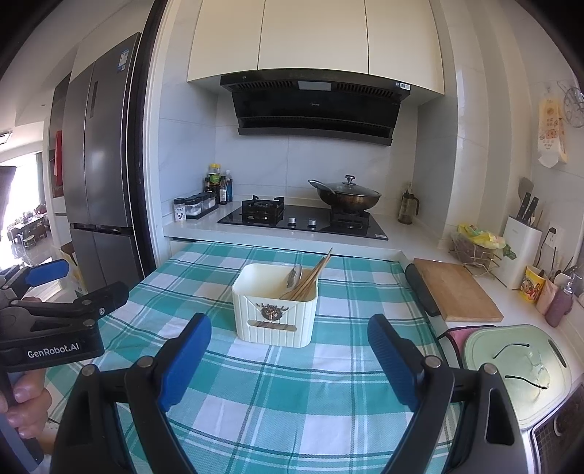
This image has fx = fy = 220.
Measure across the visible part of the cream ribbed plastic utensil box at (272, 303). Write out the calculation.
Actual size ≈ 15.4 cm
Opposite edges: (233, 299), (316, 309)
Apparent size = sqrt((316 - 233)^2 + (309 - 299)^2) = 84 px
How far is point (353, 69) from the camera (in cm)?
69.3
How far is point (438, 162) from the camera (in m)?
0.825
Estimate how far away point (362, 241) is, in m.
0.843
